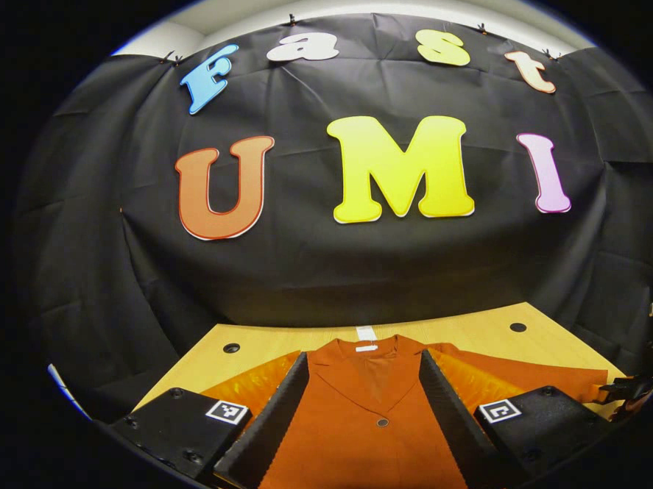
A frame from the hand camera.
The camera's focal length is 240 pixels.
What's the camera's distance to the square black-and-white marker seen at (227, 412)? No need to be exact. approximately 6 cm
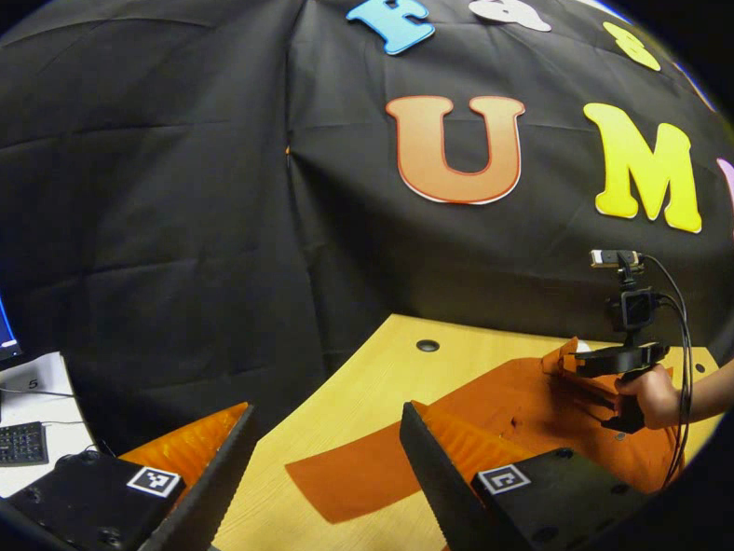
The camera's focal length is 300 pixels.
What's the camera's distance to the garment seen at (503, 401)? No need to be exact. approximately 44 cm
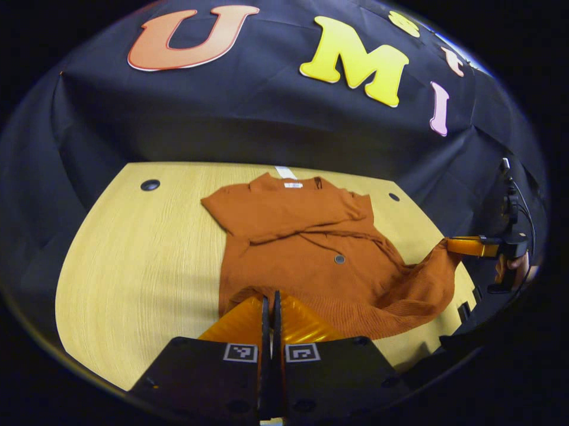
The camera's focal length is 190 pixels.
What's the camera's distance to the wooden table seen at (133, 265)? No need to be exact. approximately 24 cm
